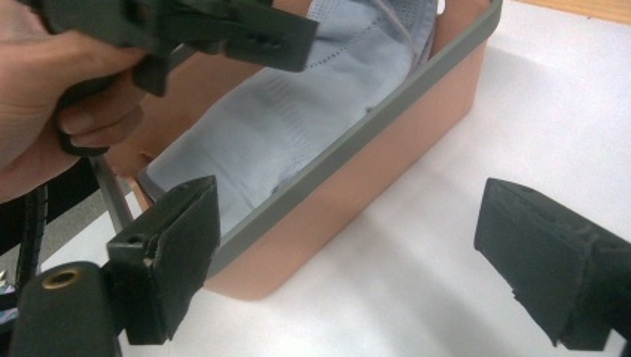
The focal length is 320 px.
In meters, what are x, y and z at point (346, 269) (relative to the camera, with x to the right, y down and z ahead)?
(0.021, 0.061, 0.215)

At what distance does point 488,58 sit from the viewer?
0.906 feet

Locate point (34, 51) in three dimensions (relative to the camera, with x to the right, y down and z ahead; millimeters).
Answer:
(-107, -48, 123)

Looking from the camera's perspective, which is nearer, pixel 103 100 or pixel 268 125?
pixel 103 100

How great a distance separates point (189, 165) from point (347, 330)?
162 mm

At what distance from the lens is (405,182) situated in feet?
0.776

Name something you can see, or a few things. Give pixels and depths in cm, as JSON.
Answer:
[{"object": "garment", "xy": [298, 112], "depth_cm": 24.3}]

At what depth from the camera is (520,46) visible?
273 mm

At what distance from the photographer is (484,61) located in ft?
0.905

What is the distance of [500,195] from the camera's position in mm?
81

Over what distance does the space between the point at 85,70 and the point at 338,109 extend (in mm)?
154

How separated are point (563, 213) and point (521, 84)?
228 millimetres

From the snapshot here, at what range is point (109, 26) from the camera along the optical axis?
11.3 centimetres

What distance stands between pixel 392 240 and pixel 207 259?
15.5 centimetres

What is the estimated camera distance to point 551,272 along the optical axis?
2.65 inches

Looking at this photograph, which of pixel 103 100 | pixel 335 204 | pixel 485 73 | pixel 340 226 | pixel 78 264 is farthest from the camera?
pixel 485 73

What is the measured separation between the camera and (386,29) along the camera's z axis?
0.783ft

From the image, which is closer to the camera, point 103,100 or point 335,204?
point 103,100
